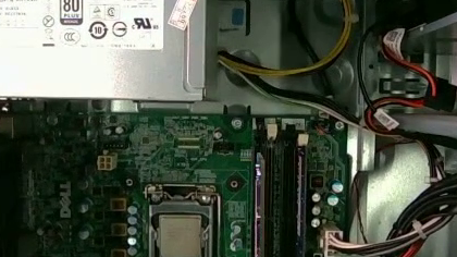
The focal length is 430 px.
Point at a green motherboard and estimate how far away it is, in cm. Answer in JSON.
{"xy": [147, 220], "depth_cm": 30.6}
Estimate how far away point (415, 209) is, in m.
0.261
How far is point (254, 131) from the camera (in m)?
0.305
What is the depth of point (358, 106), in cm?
31.4
